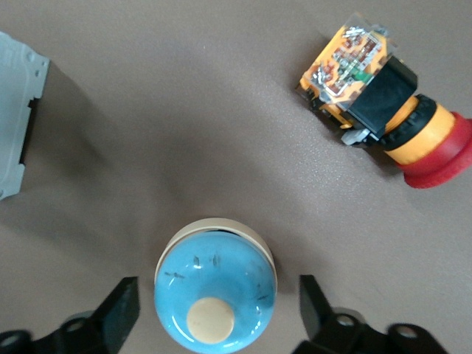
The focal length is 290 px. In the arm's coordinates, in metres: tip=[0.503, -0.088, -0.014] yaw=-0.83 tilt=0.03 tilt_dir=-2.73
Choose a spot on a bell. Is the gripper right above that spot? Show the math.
Bell: at (215, 291)
Spot straight below the gripper: (218, 281)
Gap right in the image ≈ 0.002 m
Gap up in the image ≈ 0.017 m, after correcting for the viewing angle (in raw pixels, the point is below the landing spot)
Image right, in the arm's axes = (cos(yaw), sin(yaw)) = (cos(-0.83), sin(-0.83)) = (0.675, -0.738)
Image up, in the arm's axes = (-sin(yaw), cos(yaw)) = (0.738, 0.675)
Move = gap right · image right + gap up · image up = 0.002 · (0.675, -0.738) + 0.017 · (0.738, 0.675) = (0.014, 0.010) m
New position = tip + move = (0.503, -0.088) + (0.014, 0.010) = (0.517, -0.078) m
Distance to move = √(0.014² + 0.010²) = 0.017 m
Lined up (within 0.02 m)? 0.017 < 0.02, so yes
